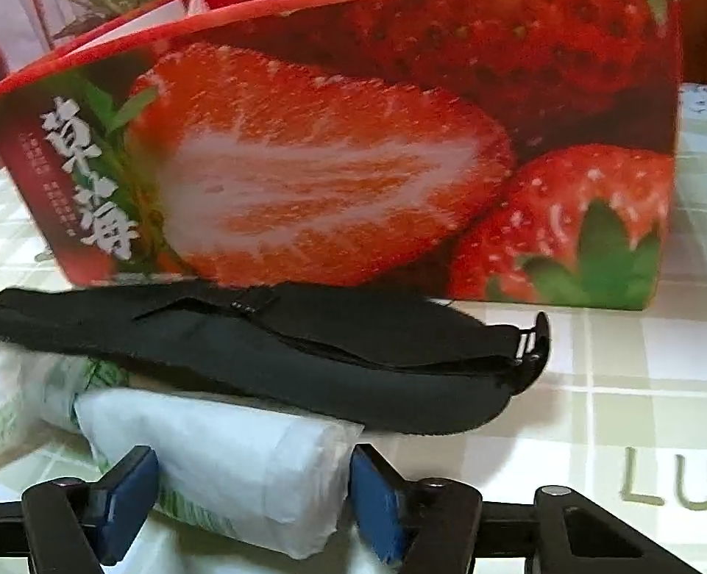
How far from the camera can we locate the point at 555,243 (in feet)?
0.63

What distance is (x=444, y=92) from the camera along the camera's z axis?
167mm

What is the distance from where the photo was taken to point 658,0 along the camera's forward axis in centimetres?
12.7

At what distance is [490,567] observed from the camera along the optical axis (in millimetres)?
123

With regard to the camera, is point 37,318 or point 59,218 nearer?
point 37,318

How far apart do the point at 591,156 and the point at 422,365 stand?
3.56 inches

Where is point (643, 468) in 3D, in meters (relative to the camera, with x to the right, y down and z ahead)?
(0.094, 0.054, 0.149)

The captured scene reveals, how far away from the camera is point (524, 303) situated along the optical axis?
8.42 inches

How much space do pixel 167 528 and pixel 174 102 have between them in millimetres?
155

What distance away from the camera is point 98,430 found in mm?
144

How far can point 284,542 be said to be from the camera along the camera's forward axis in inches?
4.62

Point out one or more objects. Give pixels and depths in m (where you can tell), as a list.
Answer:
- glossy strawberry carton [352,145]: 0.189 m
- black fabric strap [278,350]

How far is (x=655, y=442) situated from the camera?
155mm

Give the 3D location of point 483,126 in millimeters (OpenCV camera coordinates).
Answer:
(44, -52, 171)

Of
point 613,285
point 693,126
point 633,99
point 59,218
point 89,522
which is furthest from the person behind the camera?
point 693,126

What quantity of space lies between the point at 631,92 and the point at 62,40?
763mm

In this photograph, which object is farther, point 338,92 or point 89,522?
point 338,92

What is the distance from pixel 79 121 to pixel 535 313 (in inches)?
8.09
